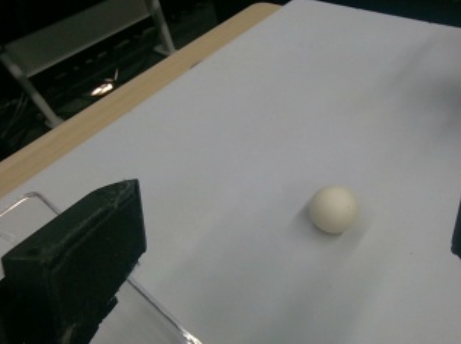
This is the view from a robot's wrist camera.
> How wide does the hand have to open to take the white ball?
around 3.6 cm
> Looking at this photo, what's the depth of the white ball?
around 24.5 cm
